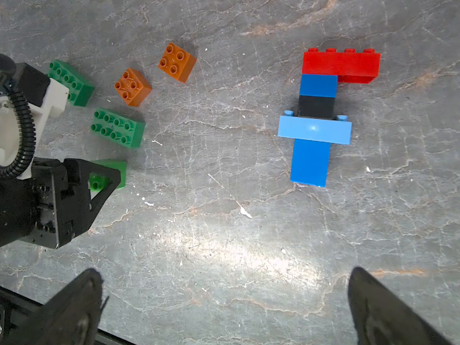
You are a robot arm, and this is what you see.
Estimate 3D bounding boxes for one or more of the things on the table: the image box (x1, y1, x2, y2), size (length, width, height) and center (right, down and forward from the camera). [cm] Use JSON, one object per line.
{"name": "orange toy brick", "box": [158, 42, 196, 83], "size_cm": [3.5, 3.1, 2.4], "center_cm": [-6.1, -12.1, 28.1]}
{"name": "orange toy brick", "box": [114, 68, 152, 107], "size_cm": [3.5, 3.5, 2.4], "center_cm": [-11.9, -10.1, 30.0]}

